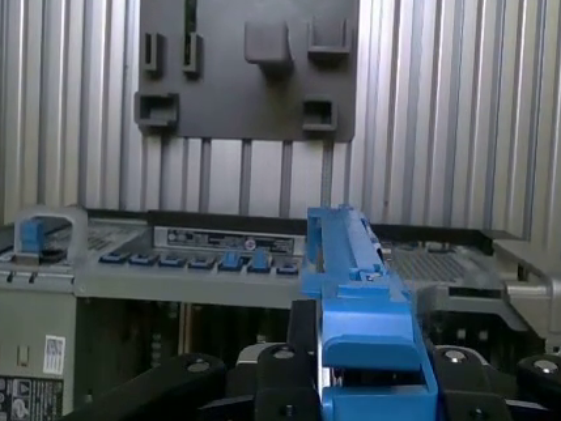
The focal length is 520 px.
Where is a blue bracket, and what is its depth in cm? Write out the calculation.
Position in the image: (369, 327)
Endpoints: (322, 341), (418, 325)
Size in pixels = √((418 - 322)² + (341 - 325)²) = 97 px
Actual size ≈ 2.1 cm
Depth = focal length · actual size / size in pixels = 520 · 2.1 / 97 = 11.3 cm
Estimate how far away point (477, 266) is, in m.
0.401
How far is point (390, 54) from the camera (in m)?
0.497
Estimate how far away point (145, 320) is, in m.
0.476
